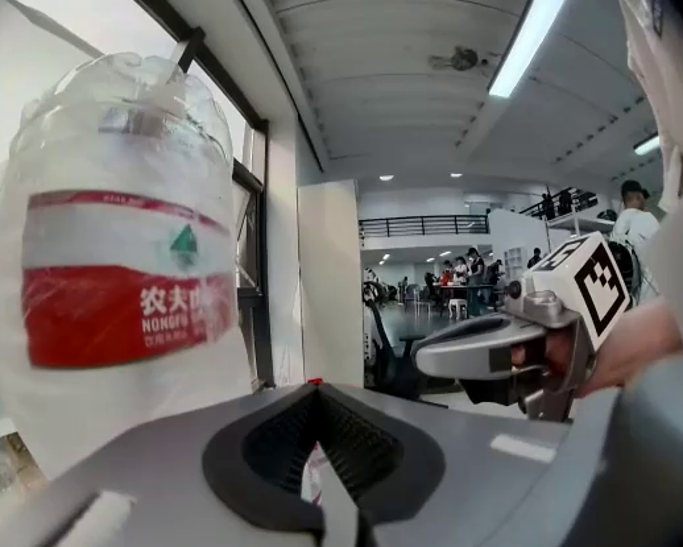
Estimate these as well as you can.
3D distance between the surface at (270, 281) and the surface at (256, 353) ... 0.55 metres
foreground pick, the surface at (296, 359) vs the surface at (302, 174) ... The surface at (296, 359)
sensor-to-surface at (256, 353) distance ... 1.31 metres
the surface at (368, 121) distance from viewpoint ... 1.98 metres
